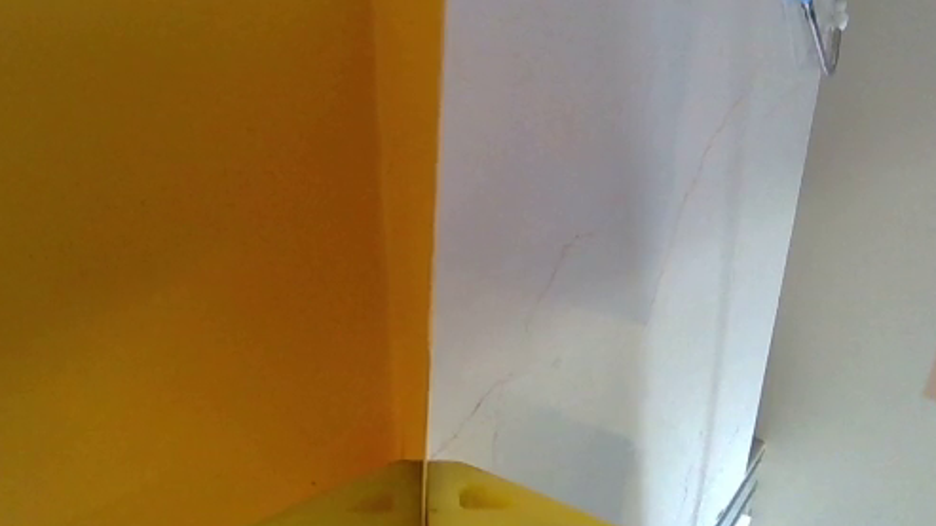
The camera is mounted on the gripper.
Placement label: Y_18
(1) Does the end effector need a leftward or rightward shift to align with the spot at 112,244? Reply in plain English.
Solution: With respect to the fingers, the spot at 112,244 is located on the left.
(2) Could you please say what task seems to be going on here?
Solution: The task isn't clear, but the gripper seems to be held close to a large orange-yellow surface beside a pale veined one.
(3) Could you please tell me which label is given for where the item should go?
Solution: The label given for where the item should go is Y_18.
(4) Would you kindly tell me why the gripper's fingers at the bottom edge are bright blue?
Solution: The gripper's fingers at the bottom edge are actually yellow, not blue.
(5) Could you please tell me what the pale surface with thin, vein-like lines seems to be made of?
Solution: It seems to be made of marble or a marble-look material.
